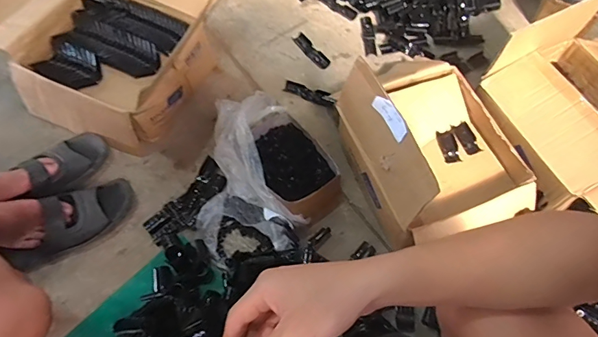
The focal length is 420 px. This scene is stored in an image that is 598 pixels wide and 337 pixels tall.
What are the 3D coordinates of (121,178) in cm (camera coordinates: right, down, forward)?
(-38.2, 2.4, 94.9)

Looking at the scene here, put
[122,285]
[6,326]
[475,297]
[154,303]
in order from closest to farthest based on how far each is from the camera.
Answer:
[475,297], [6,326], [154,303], [122,285]

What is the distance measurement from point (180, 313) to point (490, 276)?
23.03 inches

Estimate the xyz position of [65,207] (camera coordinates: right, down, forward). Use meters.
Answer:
(-0.469, 0.081, 0.890)

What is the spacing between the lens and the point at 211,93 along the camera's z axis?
105.3cm

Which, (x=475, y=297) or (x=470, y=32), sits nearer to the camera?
(x=475, y=297)

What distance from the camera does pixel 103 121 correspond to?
36.73 inches

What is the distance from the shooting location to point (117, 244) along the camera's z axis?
2.911ft

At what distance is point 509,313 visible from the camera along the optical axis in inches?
13.88

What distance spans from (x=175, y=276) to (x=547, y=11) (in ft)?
3.63

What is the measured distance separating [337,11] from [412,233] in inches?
27.42

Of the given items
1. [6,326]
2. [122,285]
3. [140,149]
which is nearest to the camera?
[6,326]

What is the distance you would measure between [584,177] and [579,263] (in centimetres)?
51.0

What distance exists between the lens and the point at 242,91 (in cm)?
105.4

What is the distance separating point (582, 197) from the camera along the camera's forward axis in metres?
0.73

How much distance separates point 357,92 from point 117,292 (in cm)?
60.0

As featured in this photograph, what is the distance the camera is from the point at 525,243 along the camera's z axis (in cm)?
34.9

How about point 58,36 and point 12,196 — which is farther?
point 58,36

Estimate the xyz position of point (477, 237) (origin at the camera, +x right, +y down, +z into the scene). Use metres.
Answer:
(0.155, 0.060, 0.348)

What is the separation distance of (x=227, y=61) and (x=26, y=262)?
2.037 ft

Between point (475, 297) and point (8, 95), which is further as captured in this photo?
point (8, 95)

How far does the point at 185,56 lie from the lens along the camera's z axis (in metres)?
0.95

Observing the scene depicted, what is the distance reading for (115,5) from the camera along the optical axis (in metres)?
1.06
